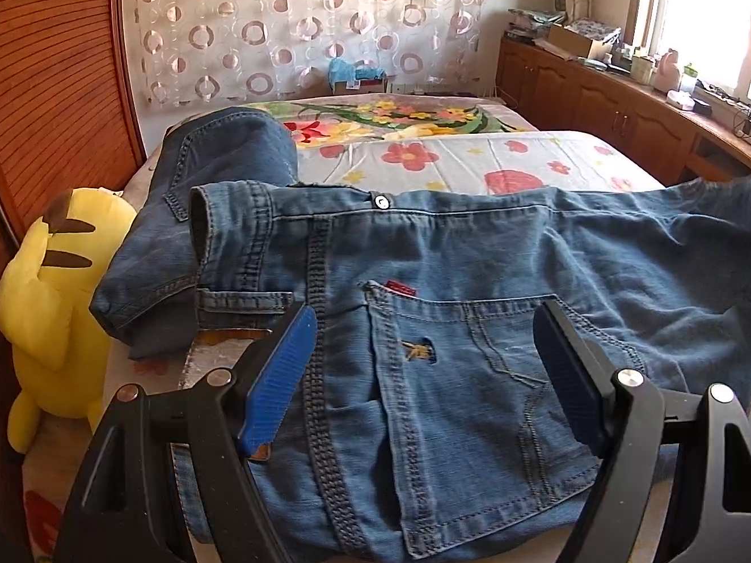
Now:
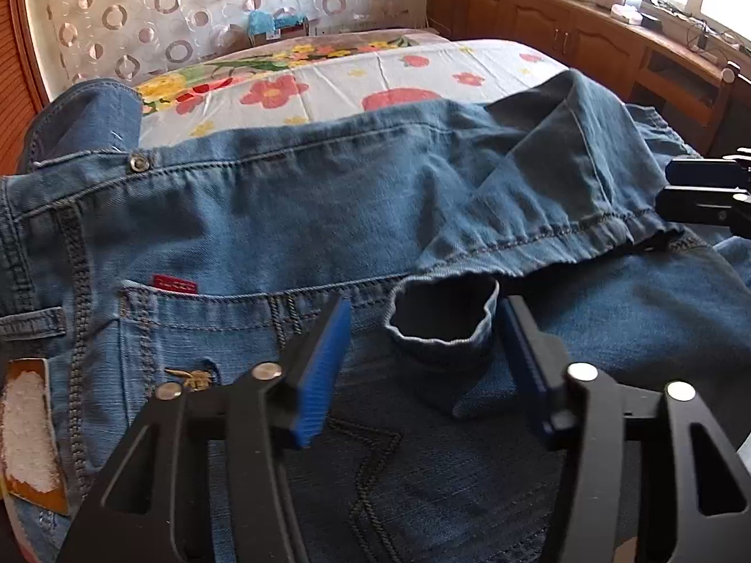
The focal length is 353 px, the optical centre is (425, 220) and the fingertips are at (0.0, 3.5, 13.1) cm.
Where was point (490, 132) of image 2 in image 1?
[585, 214]
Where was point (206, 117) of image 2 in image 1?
[353, 166]
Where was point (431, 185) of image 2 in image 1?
[552, 246]
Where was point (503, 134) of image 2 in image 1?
[593, 216]
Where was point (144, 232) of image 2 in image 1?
[372, 250]
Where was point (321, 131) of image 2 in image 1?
[490, 202]
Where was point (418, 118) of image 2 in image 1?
[542, 201]
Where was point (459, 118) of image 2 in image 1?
[564, 202]
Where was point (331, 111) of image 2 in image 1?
[463, 181]
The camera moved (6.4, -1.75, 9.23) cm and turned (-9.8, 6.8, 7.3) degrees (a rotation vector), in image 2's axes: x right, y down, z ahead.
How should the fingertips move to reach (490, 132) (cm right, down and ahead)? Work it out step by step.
In image 1: (585, 214)
Lens distortion: too large to triangulate
Estimated depth ≈ 21.0 cm
Right of the camera ≈ 4.1 cm
Down from the camera ≈ -5.4 cm
From the fingertips = (right, down, depth) - fingertips = (4.1, -5.4, 21.0) - (0.0, 3.5, 13.1) = (4.1, -8.9, 7.9) cm
Between the fingers? no
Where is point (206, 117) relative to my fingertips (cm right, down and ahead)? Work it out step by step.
In image 1: (353, 166)
Lens distortion: too large to triangulate
Estimated depth ≈ 26.3 cm
Right of the camera ≈ -19.7 cm
Down from the camera ≈ -9.3 cm
From the fingertips = (right, down, depth) - fingertips = (-19.7, -9.3, 26.3) - (0.0, 3.5, 13.1) = (-19.7, -12.8, 13.2) cm
Between the fingers? no
